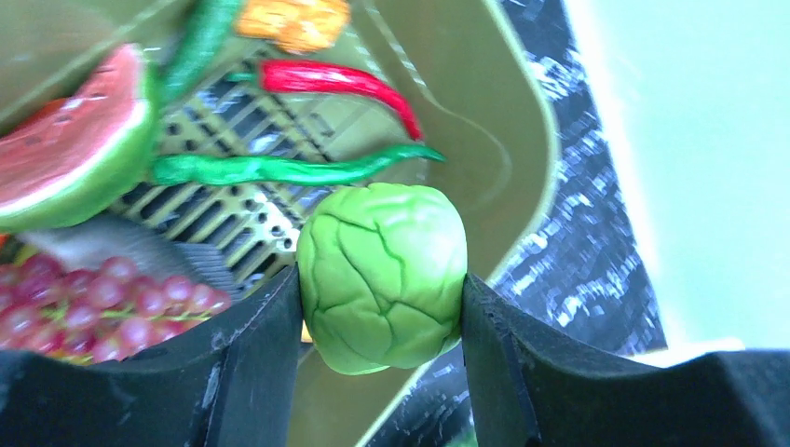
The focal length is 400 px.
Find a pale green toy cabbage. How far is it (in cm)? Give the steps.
Location: (382, 239)
Endpoints: (373, 183), (395, 366)
Span in pixels = √((395 − 373)² + (366 − 183)²) = 184 px
Physical span ≈ 5.9 cm
Depth = focal length × physical span / span in pixels = 400 × 5.9 / 184 = 12.8 cm
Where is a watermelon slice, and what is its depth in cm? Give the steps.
Location: (77, 153)
Endpoints: (46, 110), (116, 198)
Span in pixels = √((116 − 46)² + (198 − 110)²) = 112 px
Physical span ≈ 6.2 cm
Depth = focal length × physical span / span in pixels = 400 × 6.2 / 112 = 22.1 cm
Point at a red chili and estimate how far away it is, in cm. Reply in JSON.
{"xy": [292, 76], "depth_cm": 30.4}
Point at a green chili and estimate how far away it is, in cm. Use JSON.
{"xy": [210, 25], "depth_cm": 27.4}
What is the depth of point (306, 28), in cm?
31.3
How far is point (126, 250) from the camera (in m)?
0.259
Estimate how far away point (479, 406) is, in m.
0.104
